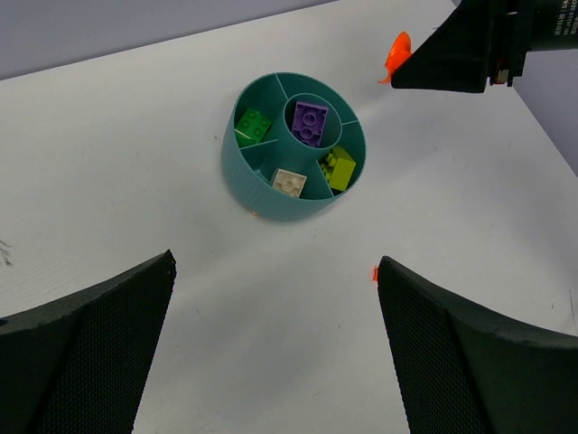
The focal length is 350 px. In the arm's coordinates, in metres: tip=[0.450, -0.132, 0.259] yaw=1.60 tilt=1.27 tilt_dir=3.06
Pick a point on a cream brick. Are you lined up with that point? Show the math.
Cream brick: at (289, 181)
Where the gripper would land if lowered vertically: (204, 315)
Gap right in the image ≈ 0.065 m
Gap up in the image ≈ 0.131 m
Image right, in the arm's axes = (cos(yaw), sin(yaw)) = (cos(1.60), sin(1.60)) = (-0.029, 1.000)
Image up, in the arm's axes = (-sin(yaw), cos(yaw)) = (-1.000, -0.029)
Move = gap right × image right + gap up × image up = 0.065 × (-0.029, 1.000) + 0.131 × (-1.000, -0.029) = (-0.133, 0.061) m
Goal = tip + move = (0.450, -0.132) + (-0.133, 0.061) = (0.317, -0.071) m
Distance to move = √((-0.133)² + 0.061²) = 0.146 m
Lined up (within 0.02 m)? 0.146 ≥ 0.02, so no
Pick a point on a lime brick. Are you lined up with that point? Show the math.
Lime brick: at (339, 168)
Where the gripper would land if lowered vertically: (204, 315)
Gap right in the image ≈ 0.103 m
Gap up in the image ≈ 0.134 m
Image right, in the arm's axes = (cos(yaw), sin(yaw)) = (cos(1.60), sin(1.60)) = (-0.029, 1.000)
Image up, in the arm's axes = (-sin(yaw), cos(yaw)) = (-1.000, -0.029)
Move = gap right × image right + gap up × image up = 0.103 × (-0.029, 1.000) + 0.134 × (-1.000, -0.029) = (-0.137, 0.099) m
Goal = tip + move = (0.450, -0.132) + (-0.137, 0.099) = (0.313, -0.033) m
Distance to move = √((-0.137)² + 0.099²) = 0.169 m
Lined up (within 0.02 m)? 0.169 ≥ 0.02, so no
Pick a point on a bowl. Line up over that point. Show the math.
Bowl: at (272, 206)
Where the gripper would land if lowered vertically: (204, 315)
Gap right in the image ≈ 0.051 m
Gap up in the image ≈ 0.106 m
Image right, in the arm's axes = (cos(yaw), sin(yaw)) = (cos(1.60), sin(1.60)) = (-0.029, 1.000)
Image up, in the arm's axes = (-sin(yaw), cos(yaw)) = (-1.000, -0.029)
Move = gap right × image right + gap up × image up = 0.051 × (-0.029, 1.000) + 0.106 × (-1.000, -0.029) = (-0.107, 0.048) m
Goal = tip + move = (0.450, -0.132) + (-0.107, 0.048) = (0.343, -0.084) m
Distance to move = √((-0.107)² + 0.048²) = 0.117 m
Lined up already (within 0.02 m)? 0.117 ≥ 0.02, so no
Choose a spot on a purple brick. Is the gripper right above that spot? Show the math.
Purple brick: at (309, 120)
Where the gripper would land if lowered vertically: (204, 315)
Gap right in the image ≈ 0.072 m
Gap up in the image ≈ 0.182 m
Image right, in the arm's axes = (cos(yaw), sin(yaw)) = (cos(1.60), sin(1.60)) = (-0.029, 1.000)
Image up, in the arm's axes = (-sin(yaw), cos(yaw)) = (-1.000, -0.029)
Move = gap right × image right + gap up × image up = 0.072 × (-0.029, 1.000) + 0.182 × (-1.000, -0.029) = (-0.184, 0.067) m
Goal = tip + move = (0.450, -0.132) + (-0.184, 0.067) = (0.266, -0.065) m
Distance to move = √((-0.184)² + 0.067²) = 0.196 m
Lined up (within 0.02 m)? 0.196 ≥ 0.02, so no
